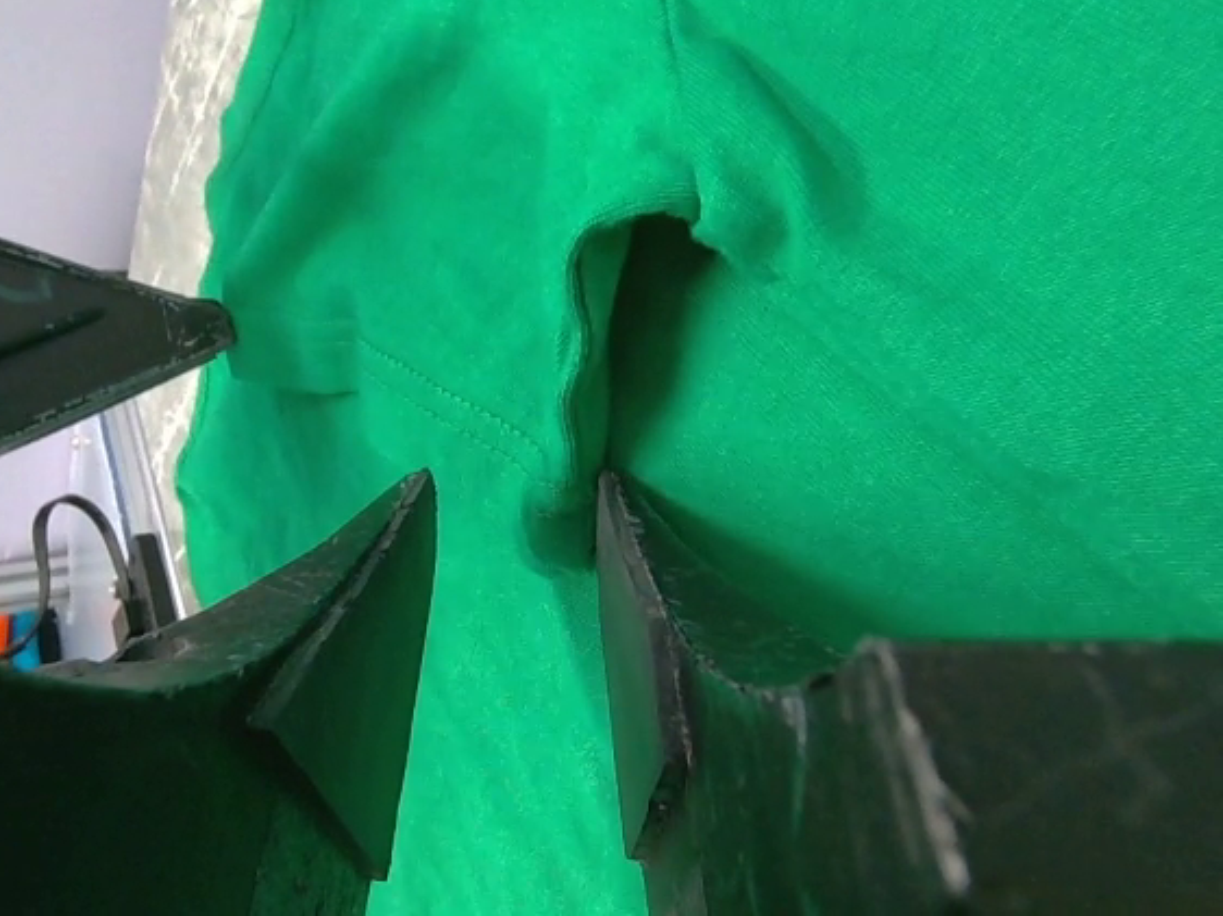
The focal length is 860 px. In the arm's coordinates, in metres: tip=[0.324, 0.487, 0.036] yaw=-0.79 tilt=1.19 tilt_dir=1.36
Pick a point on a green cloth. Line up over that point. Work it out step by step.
Green cloth: at (902, 366)
Going straight down, the gripper lands at: (544, 493)
Gap right in the image ~ 0.066 m
Gap up in the image ~ 0.021 m
Image right, in the arm's axes = (cos(yaw), sin(yaw)) = (cos(-0.79), sin(-0.79)) = (0.704, -0.710)
Image up, in the arm's axes = (-sin(yaw), cos(yaw)) = (0.710, 0.704)
Move = gap right * image right + gap up * image up = 0.066 * (0.704, -0.710) + 0.021 * (0.710, 0.704) = (0.061, -0.032) m
Target = tip + move = (0.324, 0.487) + (0.061, -0.032) = (0.385, 0.455) m
Distance to move = sqrt(0.061**2 + (-0.032)**2) = 0.069 m
Lined up to begin with (within 0.02 m)? 0.069 >= 0.02, so no
